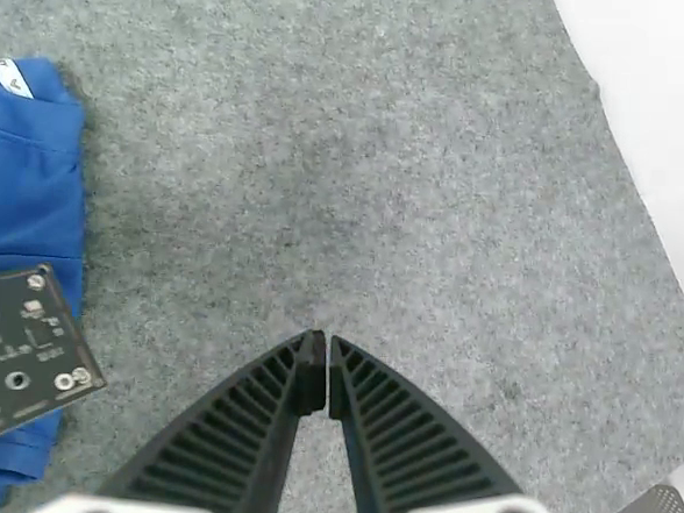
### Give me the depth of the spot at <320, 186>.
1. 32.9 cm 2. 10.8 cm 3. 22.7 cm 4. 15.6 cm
1

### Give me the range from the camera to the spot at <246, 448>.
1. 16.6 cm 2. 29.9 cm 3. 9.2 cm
3

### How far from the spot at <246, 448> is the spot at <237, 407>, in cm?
1.1 cm

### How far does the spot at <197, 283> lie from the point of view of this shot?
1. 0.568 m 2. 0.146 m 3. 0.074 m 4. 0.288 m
4

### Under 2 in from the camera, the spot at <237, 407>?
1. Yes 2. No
2

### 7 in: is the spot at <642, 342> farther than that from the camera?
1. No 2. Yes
2

